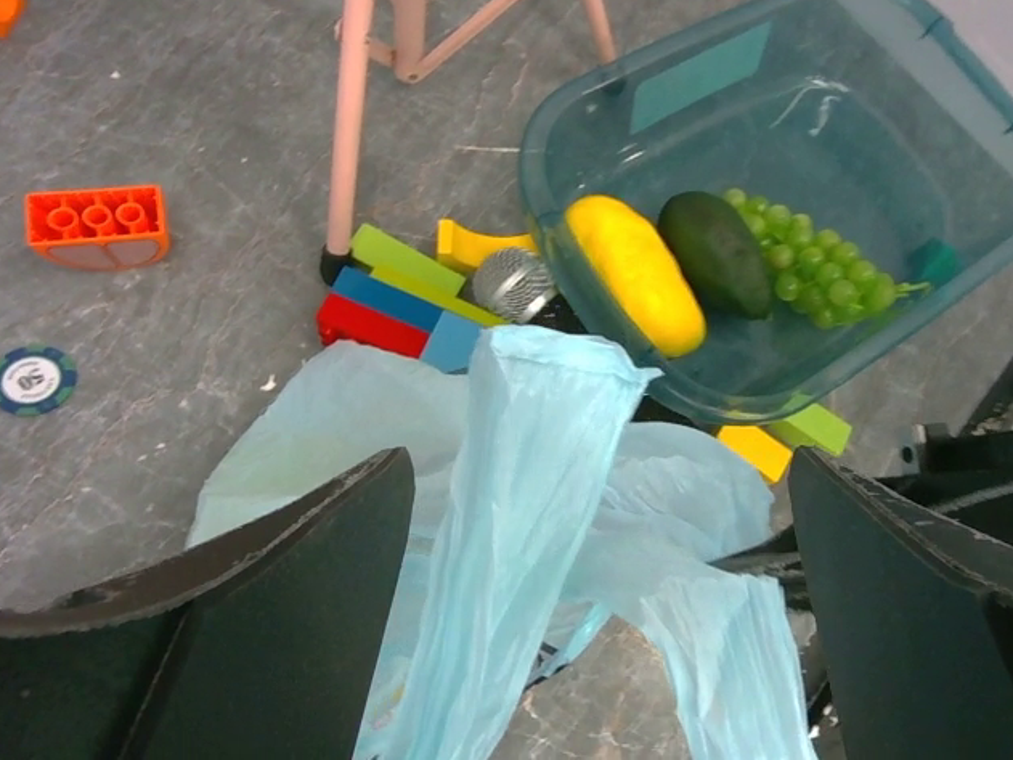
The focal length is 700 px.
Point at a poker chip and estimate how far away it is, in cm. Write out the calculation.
Pixel: (34, 378)
Edge pixels: (32, 346), (32, 415)
Size in pixels = 415 - 346 = 69 px
Physical size ~ 3.9 cm
Distance from the camera = focal length * physical size / size in pixels = 700 * 3.9 / 69 = 39.6 cm
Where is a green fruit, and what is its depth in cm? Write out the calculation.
Pixel: (710, 238)
Edge pixels: (684, 194), (757, 318)
Size in pixels = sqrt((757 - 684)**2 + (318 - 194)**2) = 144 px
Physical size ~ 9.6 cm
Distance from the camera = focal length * physical size / size in pixels = 700 * 9.6 / 144 = 46.7 cm
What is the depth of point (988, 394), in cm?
55.8
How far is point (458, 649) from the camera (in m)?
0.184
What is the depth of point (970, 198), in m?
0.547
